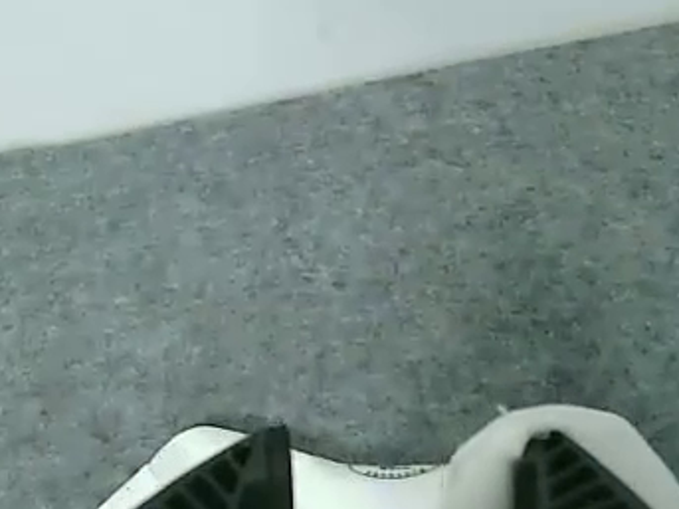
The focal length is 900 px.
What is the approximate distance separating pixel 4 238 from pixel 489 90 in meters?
0.212

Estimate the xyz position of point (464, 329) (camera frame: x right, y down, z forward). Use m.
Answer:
(0.048, 0.029, 0.343)

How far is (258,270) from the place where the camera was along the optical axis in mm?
355

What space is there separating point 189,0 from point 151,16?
1.7 centimetres

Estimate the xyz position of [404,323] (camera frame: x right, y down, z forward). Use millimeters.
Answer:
(25, 27, 347)

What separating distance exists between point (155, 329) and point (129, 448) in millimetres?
47

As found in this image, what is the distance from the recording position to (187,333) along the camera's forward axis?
1.146 feet

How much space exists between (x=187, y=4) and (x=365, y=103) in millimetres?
85

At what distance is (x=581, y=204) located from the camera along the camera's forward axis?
1.138 ft

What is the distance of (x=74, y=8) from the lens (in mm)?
377

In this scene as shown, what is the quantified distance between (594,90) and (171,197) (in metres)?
0.178

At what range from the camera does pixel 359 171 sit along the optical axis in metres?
0.368

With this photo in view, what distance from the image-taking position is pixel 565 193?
1.148 feet

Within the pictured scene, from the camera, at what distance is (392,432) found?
0.337m

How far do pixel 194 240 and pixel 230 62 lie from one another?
85 millimetres

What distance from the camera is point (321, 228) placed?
0.360 meters

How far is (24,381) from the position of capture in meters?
0.354

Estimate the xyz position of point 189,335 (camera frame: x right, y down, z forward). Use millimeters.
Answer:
(-59, 32, 349)
